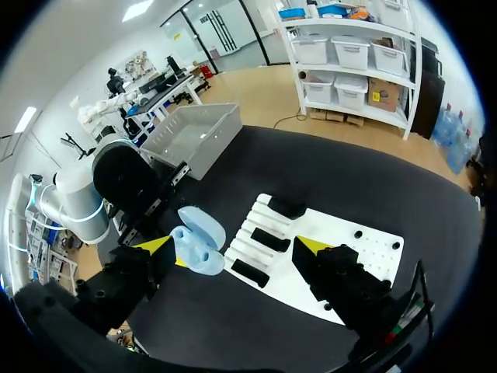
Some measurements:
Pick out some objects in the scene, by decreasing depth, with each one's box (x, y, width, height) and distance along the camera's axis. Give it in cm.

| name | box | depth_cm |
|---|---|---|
| cardboard box | [310, 109, 16, 11] | 145.0 |
| cardboard box | [326, 111, 19, 11] | 133.1 |
| white storage bin | [303, 81, 30, 22] | 124.6 |
| cardboard box | [346, 114, 18, 13] | 117.5 |
| white storage bin | [334, 75, 34, 36] | 96.6 |
| gray plastic crate | [141, 103, 101, 77] | 55.9 |
| white plastic board | [224, 194, 180, 131] | 28.0 |

